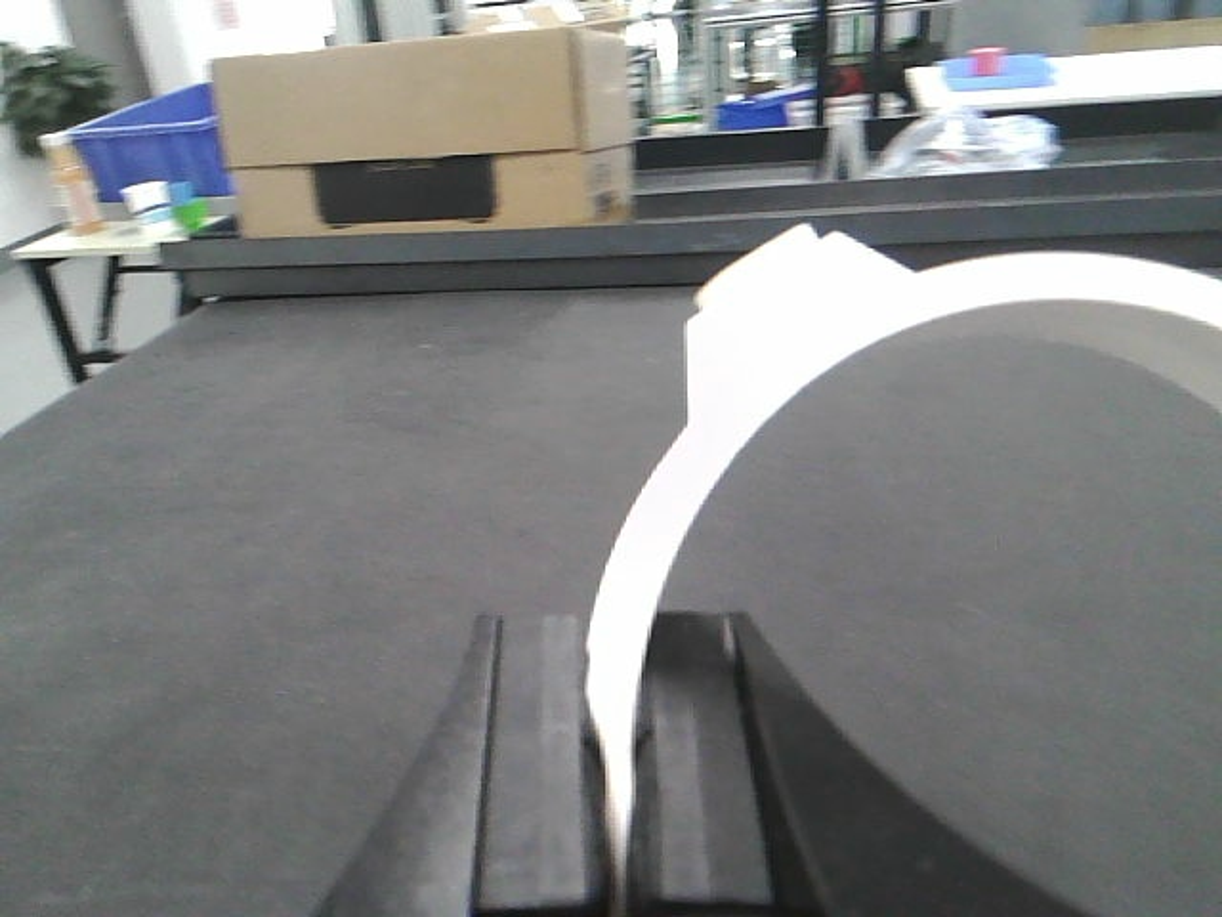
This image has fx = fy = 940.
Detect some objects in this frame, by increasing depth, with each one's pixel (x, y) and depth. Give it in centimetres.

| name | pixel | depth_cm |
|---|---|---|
| cardboard box | [531, 127] | 111.1 |
| clear plastic bag | [946, 140] | 176.1 |
| white container | [149, 203] | 190.1 |
| blue plastic crate | [174, 136] | 192.0 |
| orange bottle | [75, 184] | 193.9 |

